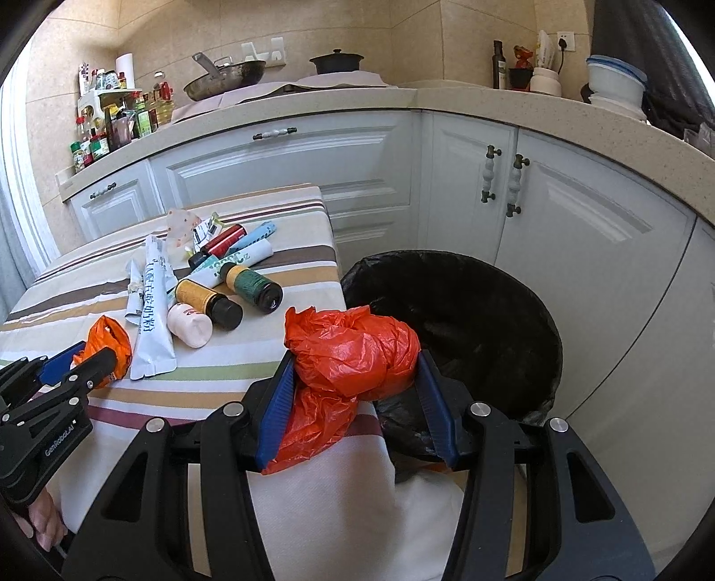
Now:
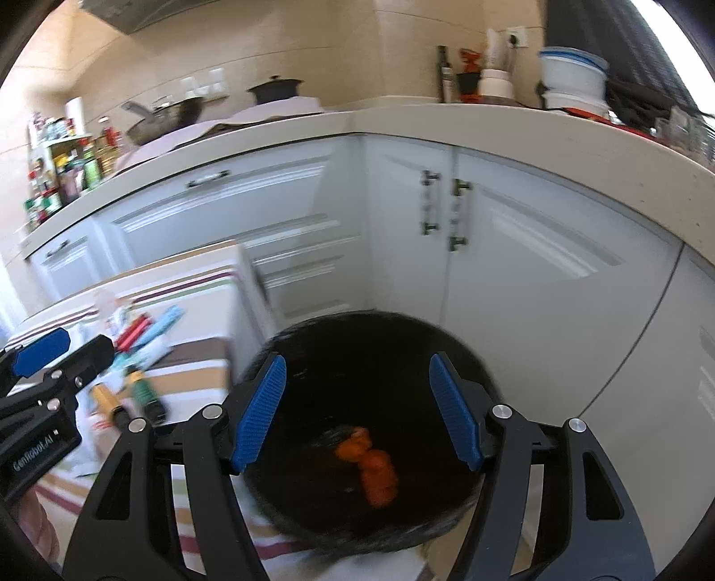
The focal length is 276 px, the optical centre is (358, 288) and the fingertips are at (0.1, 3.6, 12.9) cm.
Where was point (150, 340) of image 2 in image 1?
[246, 246]
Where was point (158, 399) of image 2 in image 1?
[273, 282]
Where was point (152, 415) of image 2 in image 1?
[266, 298]
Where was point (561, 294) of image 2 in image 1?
[602, 256]
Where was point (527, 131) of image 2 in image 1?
[584, 121]
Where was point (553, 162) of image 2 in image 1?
[602, 146]
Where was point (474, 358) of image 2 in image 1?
[535, 297]
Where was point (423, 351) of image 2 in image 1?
[490, 293]
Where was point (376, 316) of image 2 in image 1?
[450, 256]
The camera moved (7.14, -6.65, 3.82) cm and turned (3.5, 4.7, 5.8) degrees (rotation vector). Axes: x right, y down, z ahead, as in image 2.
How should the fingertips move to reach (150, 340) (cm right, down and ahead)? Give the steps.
Same point in image 1: (246, 246)
Lens distortion: too large to triangulate
Estimated depth ≈ 21.8 cm
Right of the camera ≈ -21.1 cm
Down from the camera ≈ 5.3 cm
Offset = (right, down, depth) - fingertips = (-21.1, 5.3, 21.8) - (0.1, 3.6, 12.9) = (-21.2, 1.7, 8.9) cm
Is that point where the fingertips would close? no
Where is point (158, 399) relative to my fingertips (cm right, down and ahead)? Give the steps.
Same point in image 1: (273, 282)
Lens distortion: too large to triangulate
Estimated depth ≈ 15.2 cm
Right of the camera ≈ -14.8 cm
Down from the camera ≈ 8.2 cm
Offset = (right, down, depth) - fingertips = (-14.8, 8.2, 15.2) - (0.1, 3.6, 12.9) = (-14.9, 4.6, 2.3) cm
Is that point where the fingertips would close? no
